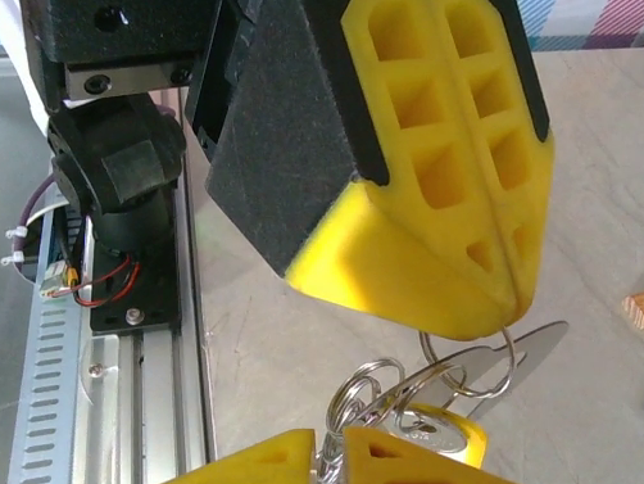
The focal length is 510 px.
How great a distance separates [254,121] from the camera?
92 mm

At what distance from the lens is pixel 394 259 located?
8.0 centimetres

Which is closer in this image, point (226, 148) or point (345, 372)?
point (226, 148)

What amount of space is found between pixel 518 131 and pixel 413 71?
0.087 feet

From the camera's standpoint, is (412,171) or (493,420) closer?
(412,171)

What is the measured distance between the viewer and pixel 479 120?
87mm

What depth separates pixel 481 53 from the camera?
0.10 metres

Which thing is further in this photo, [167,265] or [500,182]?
[167,265]

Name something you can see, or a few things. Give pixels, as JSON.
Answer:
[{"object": "key", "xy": [448, 434]}]

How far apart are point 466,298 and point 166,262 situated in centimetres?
38.2

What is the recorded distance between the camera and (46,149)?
51.8 cm

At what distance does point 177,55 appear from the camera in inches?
4.27

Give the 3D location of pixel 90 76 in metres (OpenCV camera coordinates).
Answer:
(-0.047, -0.033, 0.103)

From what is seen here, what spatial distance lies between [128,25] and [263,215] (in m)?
0.04

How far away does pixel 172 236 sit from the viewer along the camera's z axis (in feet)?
1.46

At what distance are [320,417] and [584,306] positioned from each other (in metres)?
0.26

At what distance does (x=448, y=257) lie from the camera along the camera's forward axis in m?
0.08

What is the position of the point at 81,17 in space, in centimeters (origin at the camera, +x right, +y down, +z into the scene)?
(-4.1, -3.8, 8.7)
